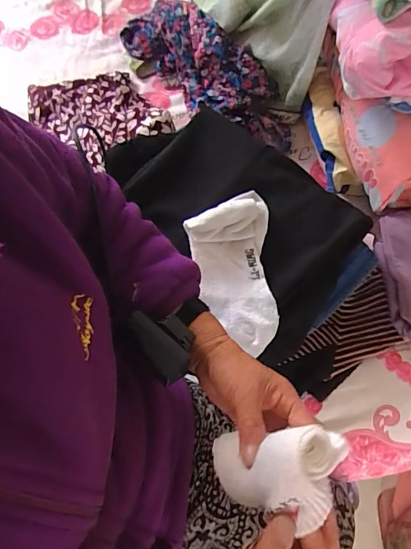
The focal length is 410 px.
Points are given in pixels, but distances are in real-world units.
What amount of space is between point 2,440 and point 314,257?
16.03 inches

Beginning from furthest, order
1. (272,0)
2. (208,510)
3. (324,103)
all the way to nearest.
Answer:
(324,103) → (272,0) → (208,510)

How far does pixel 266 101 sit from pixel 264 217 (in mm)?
301

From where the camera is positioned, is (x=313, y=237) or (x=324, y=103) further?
(x=324, y=103)

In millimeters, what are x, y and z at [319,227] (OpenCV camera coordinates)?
(153, -62, 539)

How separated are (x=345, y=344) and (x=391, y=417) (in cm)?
11.8

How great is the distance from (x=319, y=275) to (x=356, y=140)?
9.35 inches

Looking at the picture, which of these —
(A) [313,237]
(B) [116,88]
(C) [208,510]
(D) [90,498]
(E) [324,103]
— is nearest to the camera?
(D) [90,498]

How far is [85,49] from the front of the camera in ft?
2.935

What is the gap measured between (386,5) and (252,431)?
1.580ft

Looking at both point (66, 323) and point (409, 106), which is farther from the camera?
point (409, 106)

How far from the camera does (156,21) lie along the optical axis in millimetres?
777

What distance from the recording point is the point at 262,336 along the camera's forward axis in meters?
0.509

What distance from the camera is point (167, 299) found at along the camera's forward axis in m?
0.391

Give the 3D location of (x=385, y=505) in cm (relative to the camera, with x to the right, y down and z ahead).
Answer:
(34.1, 43.9, 72.2)

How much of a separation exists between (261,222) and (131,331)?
264mm

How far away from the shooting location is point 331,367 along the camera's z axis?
562mm

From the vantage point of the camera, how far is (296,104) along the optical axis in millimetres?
730

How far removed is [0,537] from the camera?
0.720 feet

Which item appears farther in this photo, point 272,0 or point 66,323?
point 272,0

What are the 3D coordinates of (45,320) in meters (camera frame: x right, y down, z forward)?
(-0.097, 0.029, 0.263)

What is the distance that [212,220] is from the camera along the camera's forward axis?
0.538m

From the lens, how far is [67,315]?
11.11 inches
